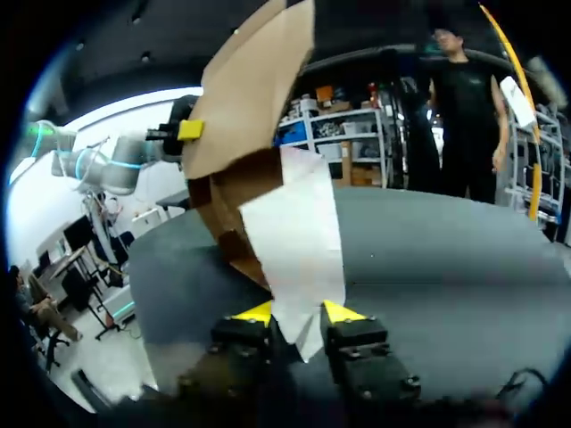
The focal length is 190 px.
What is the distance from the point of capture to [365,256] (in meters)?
0.248

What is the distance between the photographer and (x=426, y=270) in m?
0.192

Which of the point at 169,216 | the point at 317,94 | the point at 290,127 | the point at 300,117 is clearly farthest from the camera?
the point at 290,127

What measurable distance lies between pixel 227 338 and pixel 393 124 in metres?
2.973

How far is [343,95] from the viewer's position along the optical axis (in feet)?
6.935

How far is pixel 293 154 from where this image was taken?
94 millimetres

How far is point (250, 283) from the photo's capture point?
23.2 centimetres

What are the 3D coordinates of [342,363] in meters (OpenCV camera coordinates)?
(0.018, 0.055, 0.060)

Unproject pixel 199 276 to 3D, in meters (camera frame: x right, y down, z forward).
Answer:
(-0.156, 0.076, 0.259)

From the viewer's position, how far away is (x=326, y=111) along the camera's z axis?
241.3cm

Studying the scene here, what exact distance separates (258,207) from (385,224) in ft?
0.987

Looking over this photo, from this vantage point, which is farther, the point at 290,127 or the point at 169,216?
the point at 290,127

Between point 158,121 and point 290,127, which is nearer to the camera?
point 158,121

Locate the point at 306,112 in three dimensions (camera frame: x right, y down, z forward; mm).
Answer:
(133, -1847, 2564)

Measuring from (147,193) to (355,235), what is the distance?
3.031 meters

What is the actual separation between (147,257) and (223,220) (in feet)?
0.925

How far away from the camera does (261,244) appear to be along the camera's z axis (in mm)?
99

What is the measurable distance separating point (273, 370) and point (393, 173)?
293.1 centimetres

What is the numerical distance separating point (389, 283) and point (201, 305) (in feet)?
0.751

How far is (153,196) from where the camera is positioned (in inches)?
86.82

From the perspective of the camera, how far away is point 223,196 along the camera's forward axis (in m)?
0.255

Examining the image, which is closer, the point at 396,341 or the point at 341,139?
the point at 396,341

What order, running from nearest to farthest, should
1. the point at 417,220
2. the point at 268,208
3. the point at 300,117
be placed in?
the point at 268,208 → the point at 417,220 → the point at 300,117
